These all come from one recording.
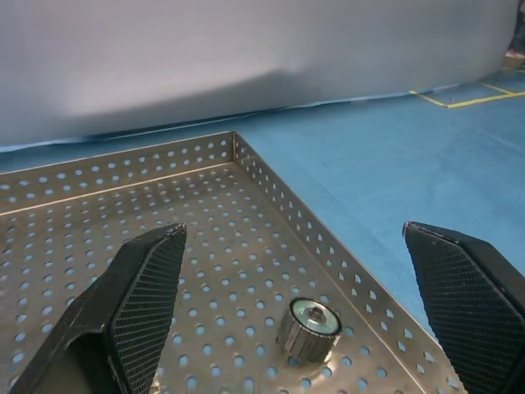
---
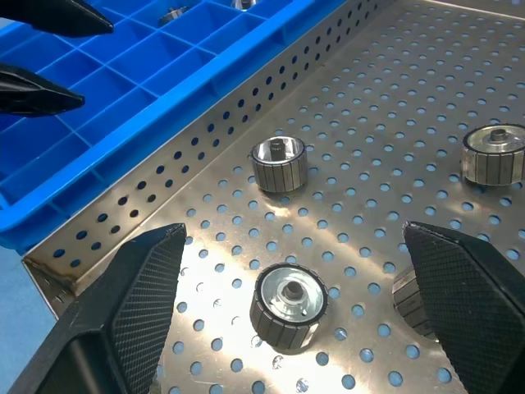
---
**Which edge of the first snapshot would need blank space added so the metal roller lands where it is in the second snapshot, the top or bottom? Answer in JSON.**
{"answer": "bottom"}

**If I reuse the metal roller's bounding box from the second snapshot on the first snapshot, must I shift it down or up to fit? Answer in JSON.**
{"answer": "down"}

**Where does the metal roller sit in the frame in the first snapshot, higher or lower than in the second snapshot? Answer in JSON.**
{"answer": "lower"}

